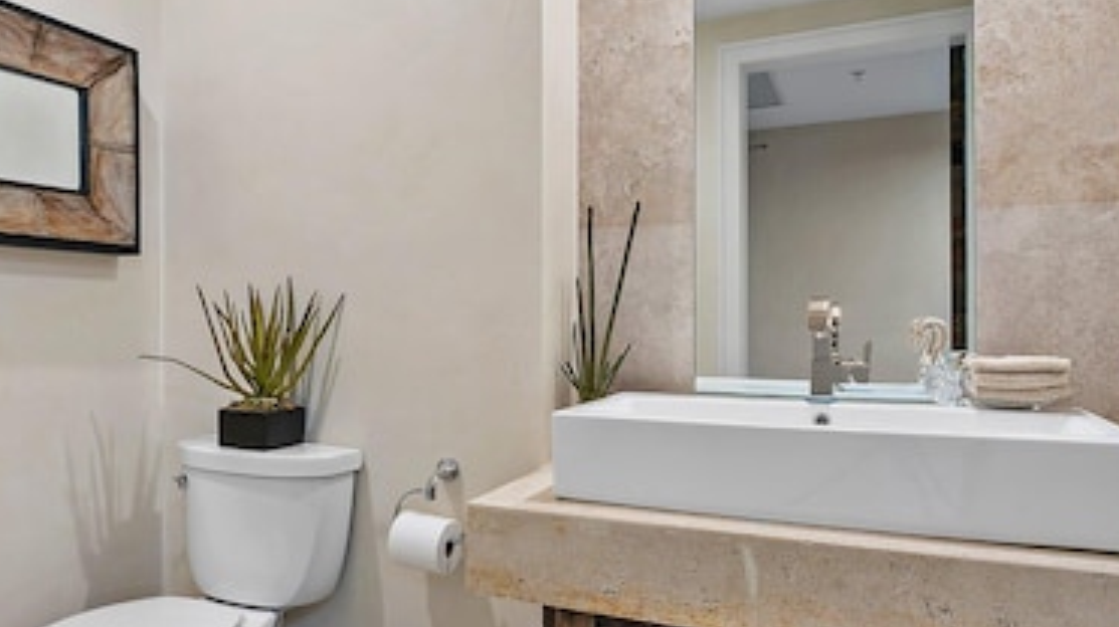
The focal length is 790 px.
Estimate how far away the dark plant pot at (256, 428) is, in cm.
181.6
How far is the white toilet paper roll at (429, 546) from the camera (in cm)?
165.8
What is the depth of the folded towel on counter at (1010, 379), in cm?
137.0
